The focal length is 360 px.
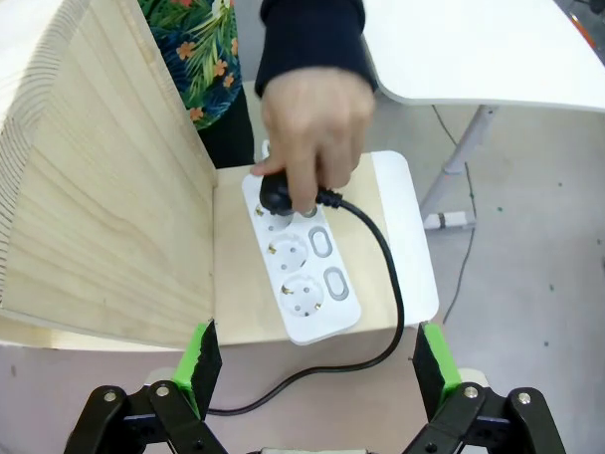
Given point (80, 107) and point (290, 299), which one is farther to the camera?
point (290, 299)

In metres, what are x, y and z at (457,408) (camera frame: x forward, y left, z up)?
(0.079, -0.040, -0.047)

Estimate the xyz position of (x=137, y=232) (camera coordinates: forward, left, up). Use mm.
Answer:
(198, 97, -3)

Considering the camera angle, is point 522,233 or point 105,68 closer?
point 105,68

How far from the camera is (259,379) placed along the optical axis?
0.372 m

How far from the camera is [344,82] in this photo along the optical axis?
0.738 feet

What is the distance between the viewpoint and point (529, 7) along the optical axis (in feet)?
2.091

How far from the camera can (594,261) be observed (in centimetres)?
128.9

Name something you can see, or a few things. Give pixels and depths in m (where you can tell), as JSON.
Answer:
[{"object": "power strip", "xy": [303, 267], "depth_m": 0.324}, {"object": "black plug", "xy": [278, 195], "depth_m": 0.271}, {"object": "white side table", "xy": [501, 43], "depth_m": 0.580}, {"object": "cable", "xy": [394, 274]}]

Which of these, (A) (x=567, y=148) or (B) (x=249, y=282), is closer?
(B) (x=249, y=282)

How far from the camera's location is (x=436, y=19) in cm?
60.0

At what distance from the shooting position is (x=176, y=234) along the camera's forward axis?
0.870 ft

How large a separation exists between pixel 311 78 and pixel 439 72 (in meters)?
0.429

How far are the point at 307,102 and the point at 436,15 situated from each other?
1.903ft

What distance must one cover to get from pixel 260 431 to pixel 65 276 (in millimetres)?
309

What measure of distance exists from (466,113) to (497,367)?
3.894 feet

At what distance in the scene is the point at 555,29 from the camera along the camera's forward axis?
61.1 centimetres

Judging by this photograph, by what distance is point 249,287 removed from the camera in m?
0.358
